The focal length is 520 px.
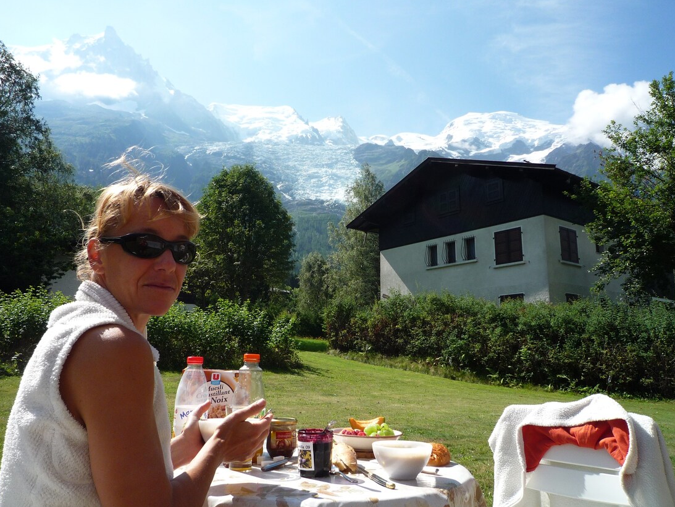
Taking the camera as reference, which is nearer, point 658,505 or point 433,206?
point 658,505

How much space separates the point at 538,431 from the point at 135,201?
2.64 metres

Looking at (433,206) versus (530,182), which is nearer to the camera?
(530,182)

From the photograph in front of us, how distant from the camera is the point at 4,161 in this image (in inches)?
1149

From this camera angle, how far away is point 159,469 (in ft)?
4.30

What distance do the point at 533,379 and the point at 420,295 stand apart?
21.0ft

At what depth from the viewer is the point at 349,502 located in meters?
1.81

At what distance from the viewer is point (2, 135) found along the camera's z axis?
29.1 meters

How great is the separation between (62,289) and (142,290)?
82.4 feet

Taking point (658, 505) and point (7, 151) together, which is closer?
point (658, 505)

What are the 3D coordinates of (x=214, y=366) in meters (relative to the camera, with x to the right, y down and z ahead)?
(-3.35, 3.08, 14.08)

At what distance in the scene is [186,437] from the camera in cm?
211

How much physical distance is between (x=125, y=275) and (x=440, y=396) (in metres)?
12.8

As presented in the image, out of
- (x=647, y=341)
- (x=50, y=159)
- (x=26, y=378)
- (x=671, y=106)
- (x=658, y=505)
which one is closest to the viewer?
(x=26, y=378)

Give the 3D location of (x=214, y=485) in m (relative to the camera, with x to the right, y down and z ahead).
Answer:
(-0.47, 0.87, 1.96)

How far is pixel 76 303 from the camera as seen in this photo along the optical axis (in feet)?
5.01

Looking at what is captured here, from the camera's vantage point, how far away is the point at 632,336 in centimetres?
1528

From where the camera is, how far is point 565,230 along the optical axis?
2364cm

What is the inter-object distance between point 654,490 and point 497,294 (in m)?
22.3

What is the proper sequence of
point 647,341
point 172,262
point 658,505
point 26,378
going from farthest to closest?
point 647,341 → point 658,505 → point 172,262 → point 26,378

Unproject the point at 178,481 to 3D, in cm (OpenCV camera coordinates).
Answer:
(-44, 63, 143)

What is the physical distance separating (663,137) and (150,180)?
941 inches

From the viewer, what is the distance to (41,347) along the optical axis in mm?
1398
